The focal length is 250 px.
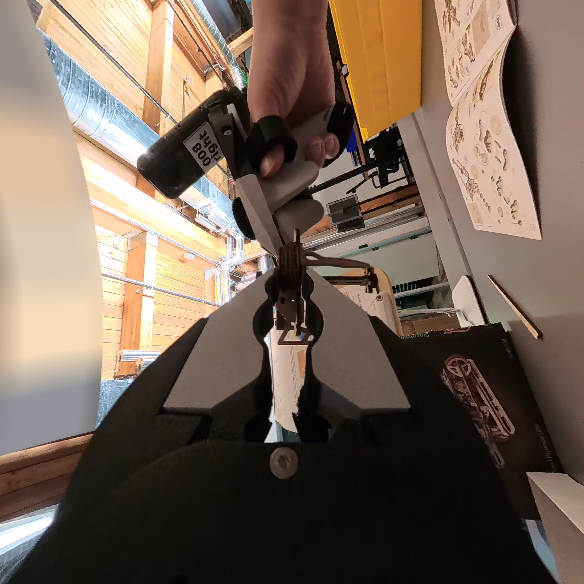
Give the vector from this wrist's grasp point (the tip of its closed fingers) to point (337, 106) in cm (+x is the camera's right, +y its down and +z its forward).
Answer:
(3.7, -13.6, 4.6)

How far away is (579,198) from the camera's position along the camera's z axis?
0.152 metres

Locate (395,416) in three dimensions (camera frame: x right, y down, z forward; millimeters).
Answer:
(26, 32, 62)

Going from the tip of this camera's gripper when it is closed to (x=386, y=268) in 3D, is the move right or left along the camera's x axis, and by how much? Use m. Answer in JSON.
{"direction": "right", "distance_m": 1.696}

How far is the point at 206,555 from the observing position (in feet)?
0.129

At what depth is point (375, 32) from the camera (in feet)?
1.066

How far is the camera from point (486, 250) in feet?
1.006

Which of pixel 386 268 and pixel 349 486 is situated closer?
pixel 349 486

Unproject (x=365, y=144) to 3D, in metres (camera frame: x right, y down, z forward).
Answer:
(0.675, -1.353, 2.250)

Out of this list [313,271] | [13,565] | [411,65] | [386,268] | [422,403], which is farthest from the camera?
[386,268]

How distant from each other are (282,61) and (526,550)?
0.255m

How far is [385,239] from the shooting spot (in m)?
4.105

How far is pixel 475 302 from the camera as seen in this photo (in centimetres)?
38.2

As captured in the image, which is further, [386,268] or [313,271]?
[386,268]

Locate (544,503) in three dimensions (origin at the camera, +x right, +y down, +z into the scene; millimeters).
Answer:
(253, 211, 245)

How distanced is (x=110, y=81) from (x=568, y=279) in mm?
4609

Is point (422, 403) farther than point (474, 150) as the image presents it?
No

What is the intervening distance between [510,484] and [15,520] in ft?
7.035

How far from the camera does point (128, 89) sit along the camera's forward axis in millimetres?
3305

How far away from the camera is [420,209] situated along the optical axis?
4.460 metres

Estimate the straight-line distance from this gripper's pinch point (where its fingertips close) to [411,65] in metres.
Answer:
0.427

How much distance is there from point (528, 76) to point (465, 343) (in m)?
0.265

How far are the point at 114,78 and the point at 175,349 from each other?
183.29 inches

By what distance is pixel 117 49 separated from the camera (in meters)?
3.300

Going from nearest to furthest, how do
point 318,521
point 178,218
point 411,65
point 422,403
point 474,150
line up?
point 318,521, point 422,403, point 474,150, point 411,65, point 178,218

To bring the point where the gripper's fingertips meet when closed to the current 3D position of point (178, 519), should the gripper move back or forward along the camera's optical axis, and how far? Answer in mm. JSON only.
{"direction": "back", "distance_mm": 110}

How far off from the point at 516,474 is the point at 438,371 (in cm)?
11.9
